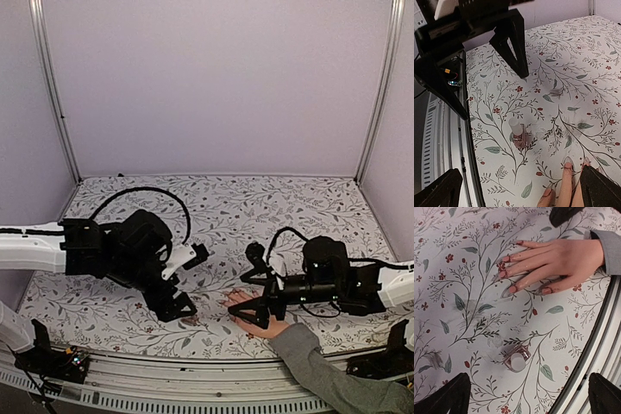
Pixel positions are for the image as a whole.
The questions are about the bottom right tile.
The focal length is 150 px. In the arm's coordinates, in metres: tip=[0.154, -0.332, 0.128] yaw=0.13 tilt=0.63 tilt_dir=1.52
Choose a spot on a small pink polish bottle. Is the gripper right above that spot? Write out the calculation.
Small pink polish bottle: at (516, 358)
Going straight down, the gripper lands at: (522, 366)
Error right in the image ≈ -0.006 m
Error up in the image ≈ 0.009 m
Image right, in the arm's axes = (cos(yaw), sin(yaw)) = (cos(0.13), sin(0.13)) = (0.992, 0.130)
Image up, in the arm's axes = (-sin(yaw), cos(yaw)) = (-0.130, 0.992)
Move = error right × image right + error up × image up = -0.006 × (0.992, 0.130) + 0.009 × (-0.130, 0.992) = (-0.007, 0.008) m
Target = tip + move = (0.154, -0.332) + (-0.007, 0.008) = (0.147, -0.324) m
Distance to move = √((-0.007)² + 0.008²) = 0.011 m
Lined up (within 0.02 m)? 0.011 < 0.02, so yes
